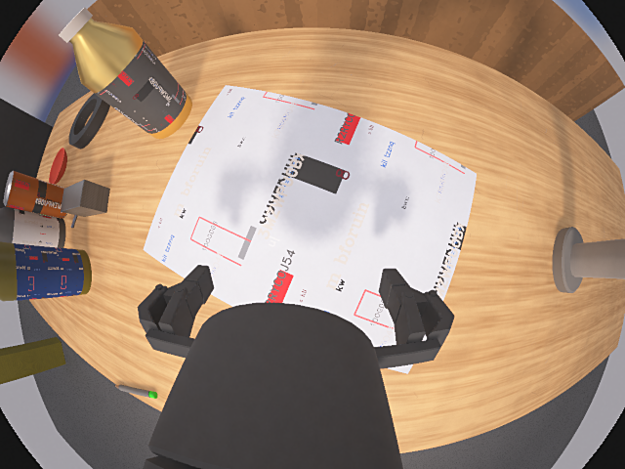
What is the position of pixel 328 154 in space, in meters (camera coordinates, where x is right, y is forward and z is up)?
(0.014, 0.190, 0.071)

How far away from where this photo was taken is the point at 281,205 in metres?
0.188

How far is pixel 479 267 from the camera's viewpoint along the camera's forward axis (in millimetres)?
172

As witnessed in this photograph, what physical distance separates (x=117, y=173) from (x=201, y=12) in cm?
47.3

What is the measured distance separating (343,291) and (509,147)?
0.872ft

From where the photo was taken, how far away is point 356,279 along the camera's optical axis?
17.8 cm

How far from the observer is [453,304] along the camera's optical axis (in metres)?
0.171

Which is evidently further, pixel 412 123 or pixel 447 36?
pixel 447 36

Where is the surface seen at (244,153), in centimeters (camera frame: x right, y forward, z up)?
(-6.5, 19.5, 7.7)

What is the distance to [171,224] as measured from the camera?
0.193 m

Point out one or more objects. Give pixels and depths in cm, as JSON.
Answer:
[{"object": "box", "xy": [85, 198], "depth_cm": 16.3}, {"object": "bottle", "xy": [134, 82], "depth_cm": 11.7}, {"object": "pen", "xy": [138, 391], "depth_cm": 16.8}]

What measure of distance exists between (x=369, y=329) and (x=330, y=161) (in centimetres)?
15.0

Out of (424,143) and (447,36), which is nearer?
(424,143)

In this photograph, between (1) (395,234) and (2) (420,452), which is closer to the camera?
(1) (395,234)

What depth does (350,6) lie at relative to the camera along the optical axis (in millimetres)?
303

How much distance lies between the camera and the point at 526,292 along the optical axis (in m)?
0.164

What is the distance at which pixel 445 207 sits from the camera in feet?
0.590

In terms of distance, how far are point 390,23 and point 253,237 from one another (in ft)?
1.874
